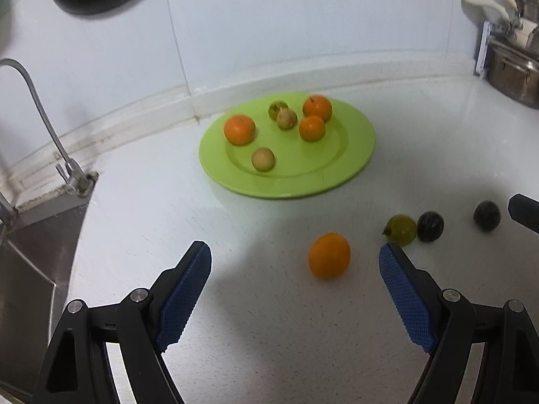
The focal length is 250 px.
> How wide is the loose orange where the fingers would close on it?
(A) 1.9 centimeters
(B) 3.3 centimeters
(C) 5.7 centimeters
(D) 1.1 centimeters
(B)
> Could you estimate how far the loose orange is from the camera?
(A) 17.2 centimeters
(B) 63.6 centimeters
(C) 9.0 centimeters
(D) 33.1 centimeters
(A)
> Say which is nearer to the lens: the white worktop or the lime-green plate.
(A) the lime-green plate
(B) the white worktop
(B)
